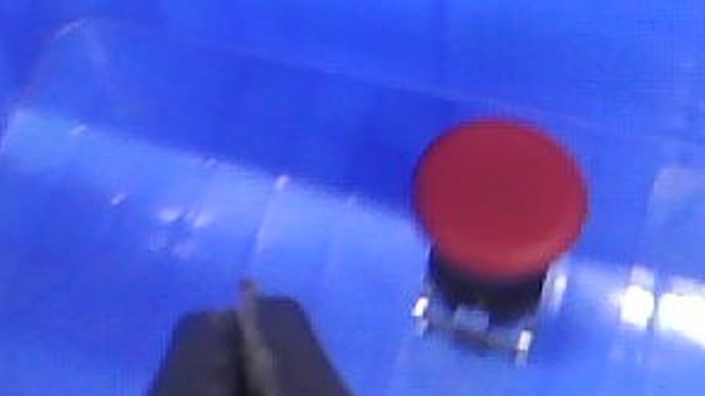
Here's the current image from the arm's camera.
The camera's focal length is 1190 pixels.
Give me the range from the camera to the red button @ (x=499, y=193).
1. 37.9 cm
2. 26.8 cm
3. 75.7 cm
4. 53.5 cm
2

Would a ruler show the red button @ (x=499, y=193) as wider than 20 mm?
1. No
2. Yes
2

